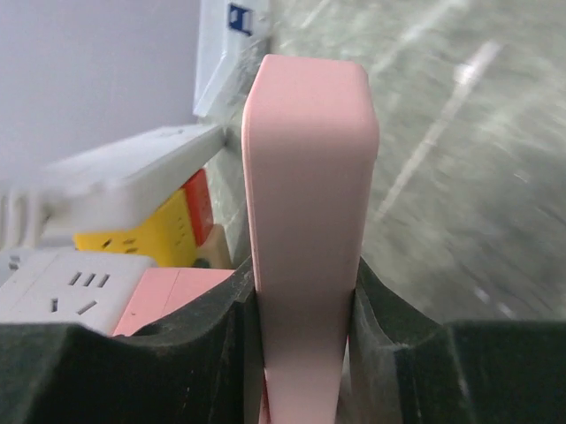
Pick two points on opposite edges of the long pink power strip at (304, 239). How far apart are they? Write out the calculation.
Real size ≈ 2.6 cm
Edge pixels: (251, 239), (361, 239)
Apparent size = 361 − 251 = 110 px
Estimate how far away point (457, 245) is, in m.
0.158
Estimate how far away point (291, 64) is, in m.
0.094
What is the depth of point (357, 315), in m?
0.099
